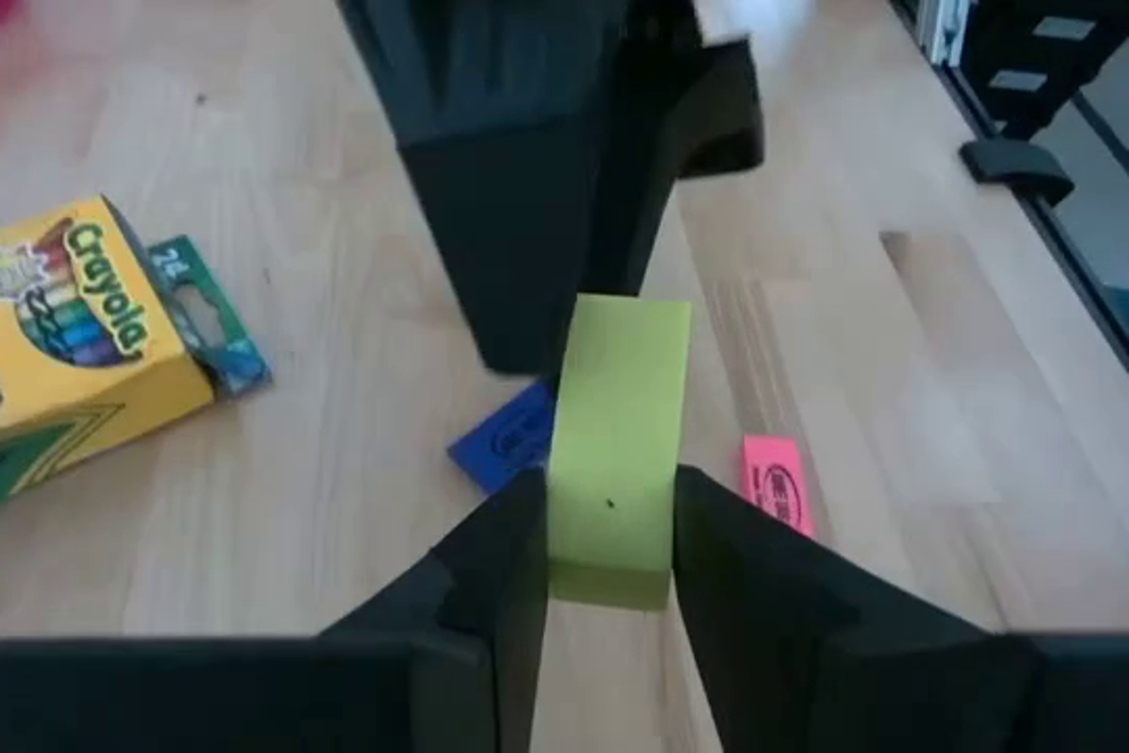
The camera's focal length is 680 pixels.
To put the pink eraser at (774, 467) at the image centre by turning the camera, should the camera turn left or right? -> Right.
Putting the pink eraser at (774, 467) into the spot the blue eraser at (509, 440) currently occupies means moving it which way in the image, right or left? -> Left.
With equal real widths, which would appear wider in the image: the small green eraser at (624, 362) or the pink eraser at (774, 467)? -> The small green eraser.
